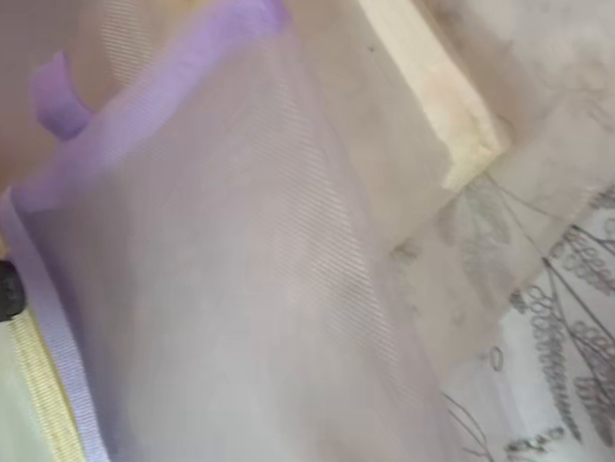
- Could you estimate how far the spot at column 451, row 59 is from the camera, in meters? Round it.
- 0.10 meters
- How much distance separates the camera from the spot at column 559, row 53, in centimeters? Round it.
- 9 centimeters
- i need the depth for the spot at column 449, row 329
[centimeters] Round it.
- 11 centimeters
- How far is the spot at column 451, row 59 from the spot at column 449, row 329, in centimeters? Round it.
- 5 centimeters
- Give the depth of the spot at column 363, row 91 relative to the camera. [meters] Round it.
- 0.12 meters
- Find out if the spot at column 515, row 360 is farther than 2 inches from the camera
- yes
